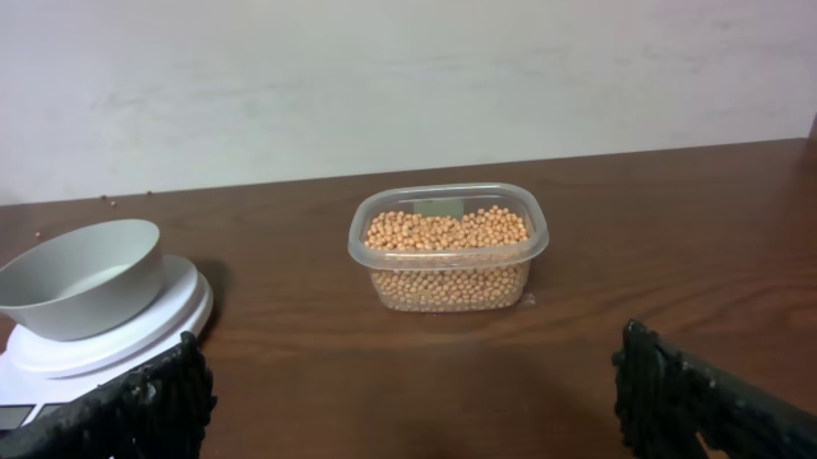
(1) Which way, left or right, should the robot turn its wrist to bring the bowl at [86, 297] to the middle of the picture?
A. right B. left
Solution: B
(2) With 12 o'clock as straight ahead, which is closer to the direction of the white scale at [52, 370] for a viewer at the camera looking where it looks: 9 o'clock or 3 o'clock?
A. 3 o'clock B. 9 o'clock
Solution: B
